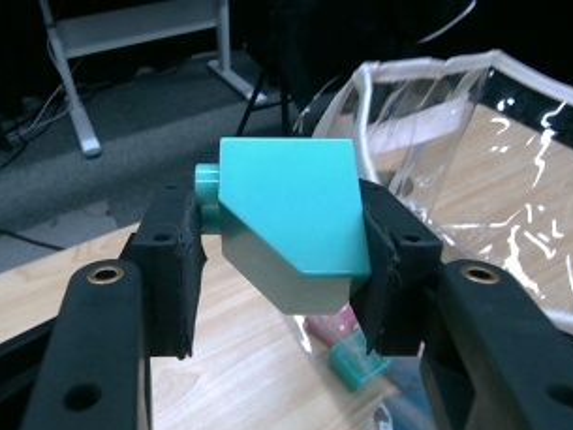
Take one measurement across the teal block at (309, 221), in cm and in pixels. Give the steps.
Physical size ≈ 3.8 cm
Edges: (221, 234), (360, 214)
Size in pixels = √((360 - 221)² + (234 - 214)²) = 140 px
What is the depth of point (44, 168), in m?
1.57
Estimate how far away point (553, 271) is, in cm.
38.1
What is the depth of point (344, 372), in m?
0.30
